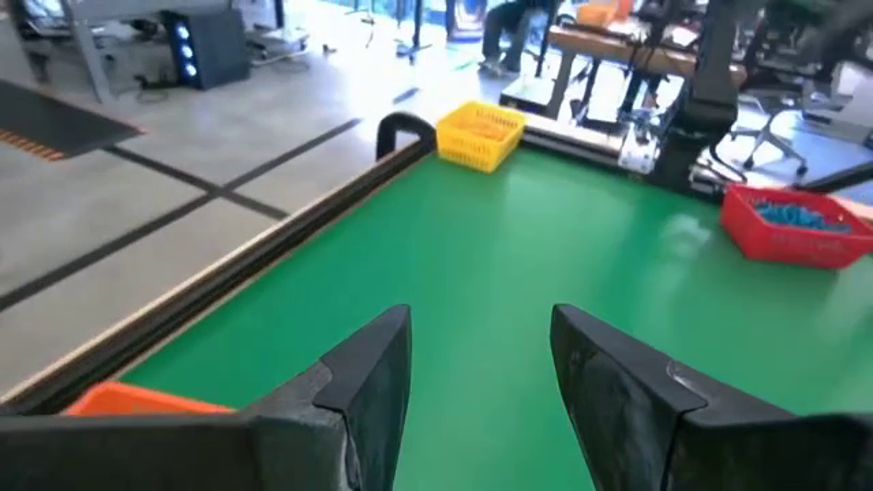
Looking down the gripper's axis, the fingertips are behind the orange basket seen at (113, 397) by eleven centimetres.
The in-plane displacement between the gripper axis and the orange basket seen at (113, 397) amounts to twenty centimetres to the left and eleven centimetres down.
